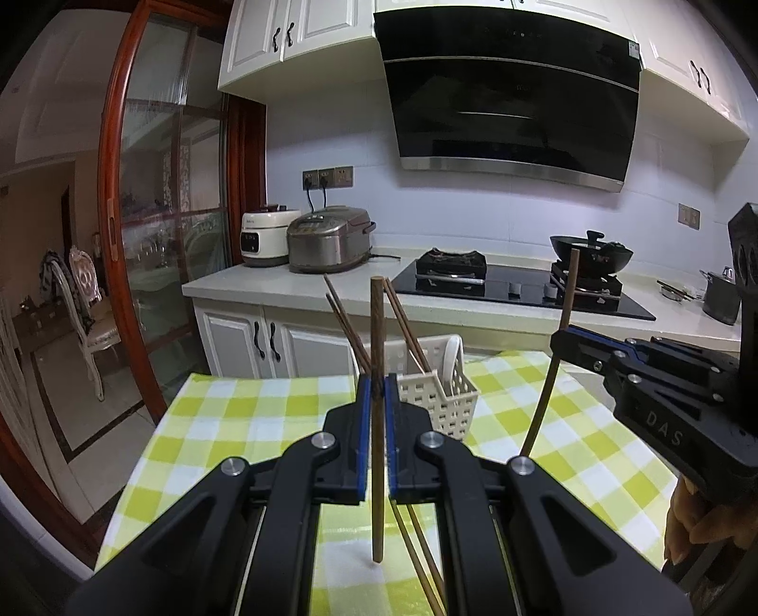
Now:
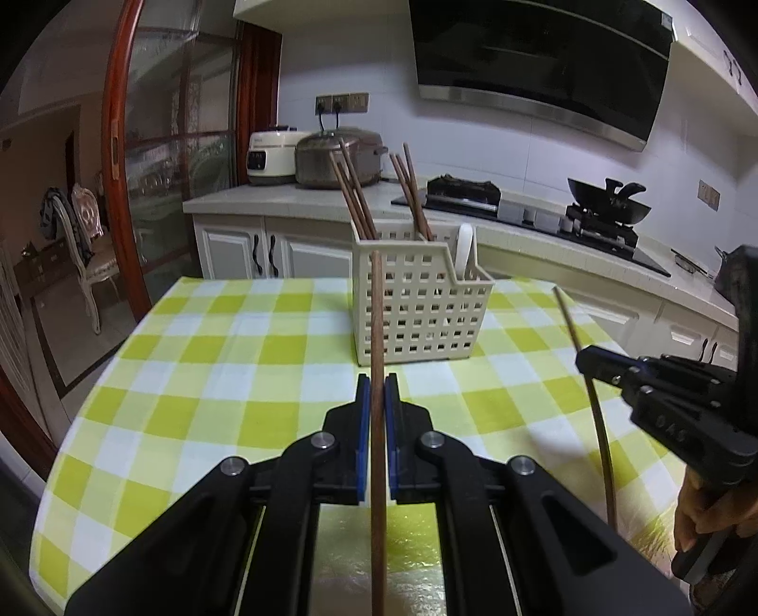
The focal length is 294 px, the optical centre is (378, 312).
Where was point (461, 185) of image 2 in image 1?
[448, 261]
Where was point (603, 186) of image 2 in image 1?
[584, 238]
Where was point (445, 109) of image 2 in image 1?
[427, 178]
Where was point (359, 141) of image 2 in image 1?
[347, 223]
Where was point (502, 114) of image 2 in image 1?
[483, 178]
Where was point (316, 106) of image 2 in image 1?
[303, 181]
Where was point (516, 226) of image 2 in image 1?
[502, 302]
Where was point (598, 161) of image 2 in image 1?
[578, 209]
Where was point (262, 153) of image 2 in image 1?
[254, 235]
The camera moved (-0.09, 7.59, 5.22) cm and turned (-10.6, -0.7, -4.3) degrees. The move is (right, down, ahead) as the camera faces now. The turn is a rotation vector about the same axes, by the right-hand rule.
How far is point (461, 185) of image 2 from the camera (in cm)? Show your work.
Same point in image 1: (448, 261)
Lens distortion: too large to triangulate
Estimated depth ≈ 76.7 cm
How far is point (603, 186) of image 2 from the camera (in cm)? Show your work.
Same point in image 1: (584, 238)
Lens distortion: too large to triangulate
Estimated depth ≈ 83.9 cm
